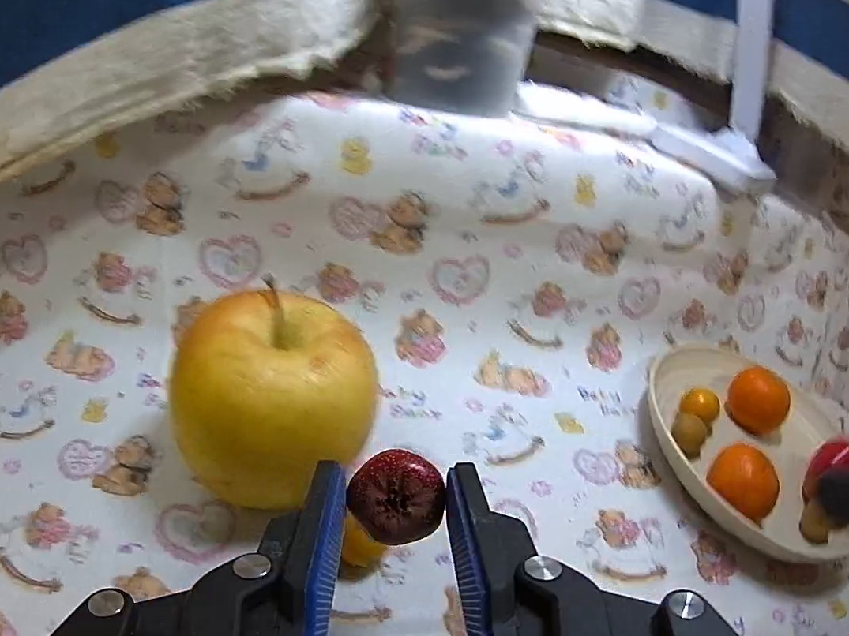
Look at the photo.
If the frame stays fixed, which way must the picture move to put the striped hanging cloth at (92, 29) in the centre, right or left?
Answer:
Right.
The striped hanging cloth at (92, 29) gets reached by a sideways scan starting at the image centre if the scan goes which way, left or right?
Answer:
Left.
To fill a windowsill from end to end, which would you need a smaller number of, the big yellow apple at (273, 398) or the small dark red fruit at (396, 495)?
Answer:
The big yellow apple.
